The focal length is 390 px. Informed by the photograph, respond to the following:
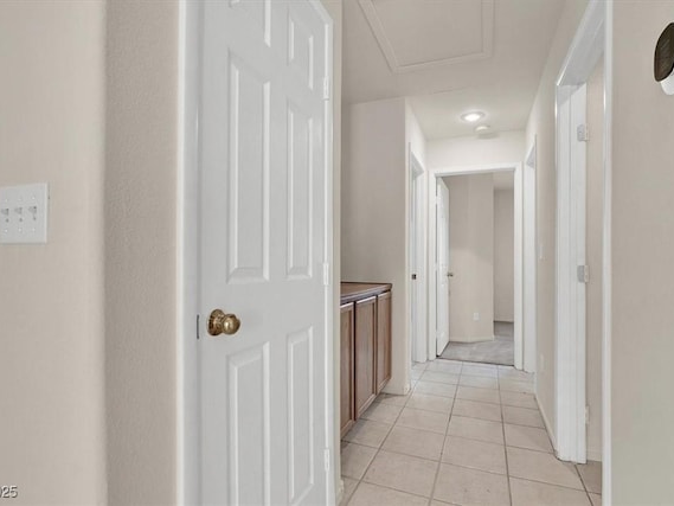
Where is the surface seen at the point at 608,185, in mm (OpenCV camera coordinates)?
(949, -237, 1391)

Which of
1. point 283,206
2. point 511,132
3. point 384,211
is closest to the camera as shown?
point 283,206

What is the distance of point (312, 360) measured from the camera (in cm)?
152

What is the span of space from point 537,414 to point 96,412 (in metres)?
3.02

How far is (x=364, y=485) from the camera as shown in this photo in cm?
194

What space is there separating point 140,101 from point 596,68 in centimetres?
239

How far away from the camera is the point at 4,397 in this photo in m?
0.76

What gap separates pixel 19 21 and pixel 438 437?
2.67 m

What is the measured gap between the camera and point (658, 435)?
1.02m

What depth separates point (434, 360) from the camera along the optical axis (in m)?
4.36

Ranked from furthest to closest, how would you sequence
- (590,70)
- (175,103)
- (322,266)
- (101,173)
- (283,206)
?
(590,70) → (322,266) → (283,206) → (175,103) → (101,173)

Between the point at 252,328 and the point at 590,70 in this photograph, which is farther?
the point at 590,70

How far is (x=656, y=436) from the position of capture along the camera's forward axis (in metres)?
1.03

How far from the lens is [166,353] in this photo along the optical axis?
2.66ft

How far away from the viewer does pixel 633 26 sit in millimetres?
1200

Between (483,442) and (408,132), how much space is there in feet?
7.90

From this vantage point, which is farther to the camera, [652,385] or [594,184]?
[594,184]

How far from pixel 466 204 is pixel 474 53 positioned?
3.12 m

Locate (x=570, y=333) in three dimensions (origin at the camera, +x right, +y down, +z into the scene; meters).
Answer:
(1.29, 0.44, 2.19)

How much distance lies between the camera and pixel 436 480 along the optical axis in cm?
199

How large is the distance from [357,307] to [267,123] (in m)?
1.42

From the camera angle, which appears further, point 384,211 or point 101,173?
point 384,211

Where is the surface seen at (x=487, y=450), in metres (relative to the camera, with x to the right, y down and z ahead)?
(0.88, 1.16, 2.31)
